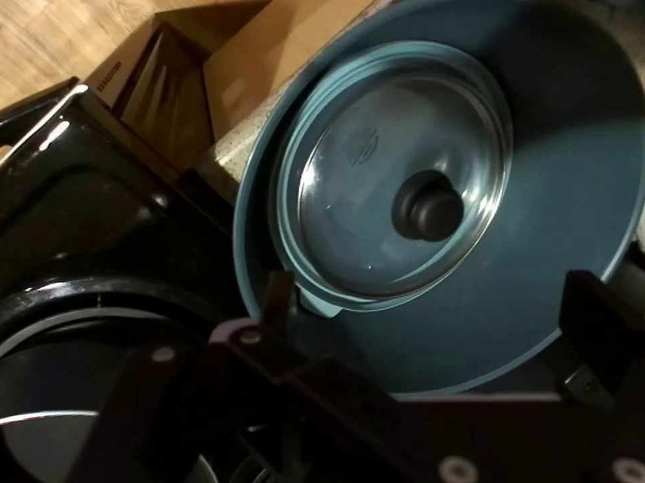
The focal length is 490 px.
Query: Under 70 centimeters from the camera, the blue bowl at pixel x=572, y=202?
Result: yes
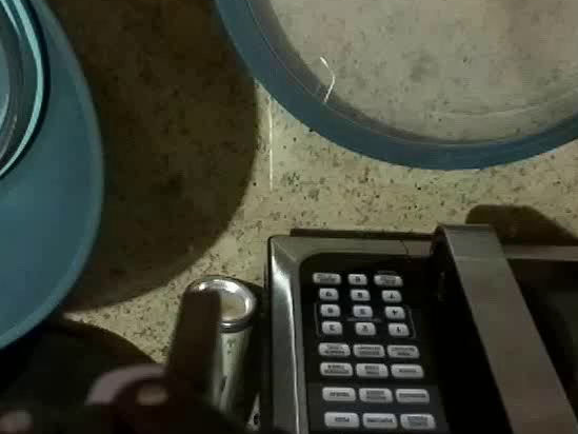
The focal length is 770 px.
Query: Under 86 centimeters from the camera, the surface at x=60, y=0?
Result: yes
